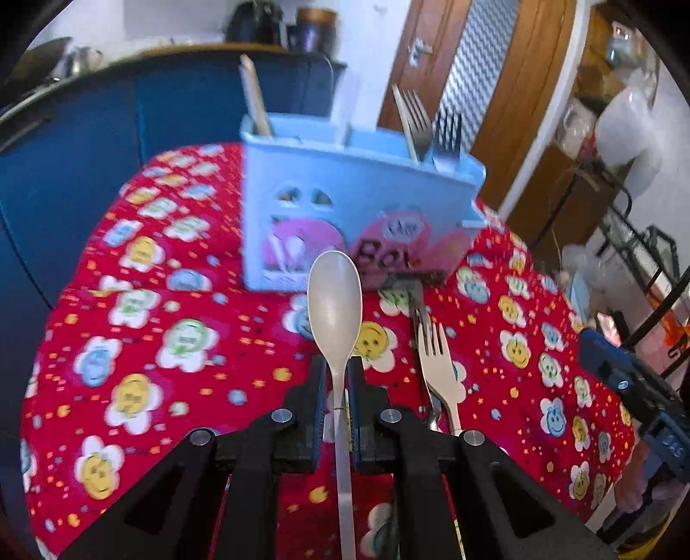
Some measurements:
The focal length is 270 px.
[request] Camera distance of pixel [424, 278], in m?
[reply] ~0.221 metres.
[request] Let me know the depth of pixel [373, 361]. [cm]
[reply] ~16.8 centimetres.
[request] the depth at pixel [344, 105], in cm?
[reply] ~127.3 centimetres.
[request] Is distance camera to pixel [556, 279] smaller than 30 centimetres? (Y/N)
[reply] N.
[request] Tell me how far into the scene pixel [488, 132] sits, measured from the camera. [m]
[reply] ~1.082 metres.
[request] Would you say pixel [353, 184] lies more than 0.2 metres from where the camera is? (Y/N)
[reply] N.
